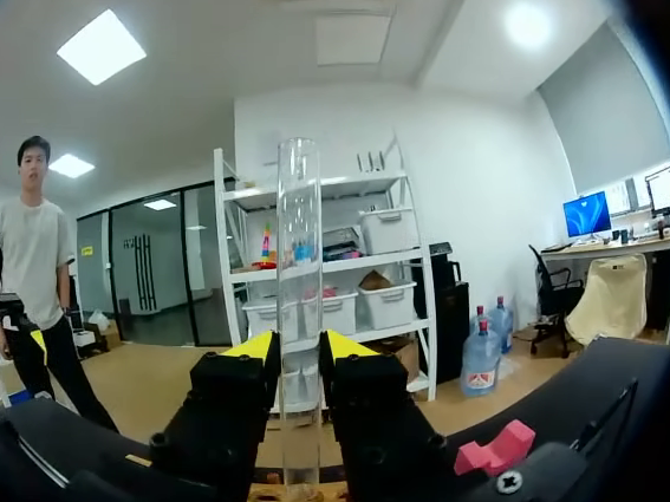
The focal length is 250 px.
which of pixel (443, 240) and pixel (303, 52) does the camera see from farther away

Pixel (443, 240).

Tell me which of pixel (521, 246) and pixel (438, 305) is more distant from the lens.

Pixel (521, 246).

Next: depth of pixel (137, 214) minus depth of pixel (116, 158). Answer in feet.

Roughly 2.4ft.

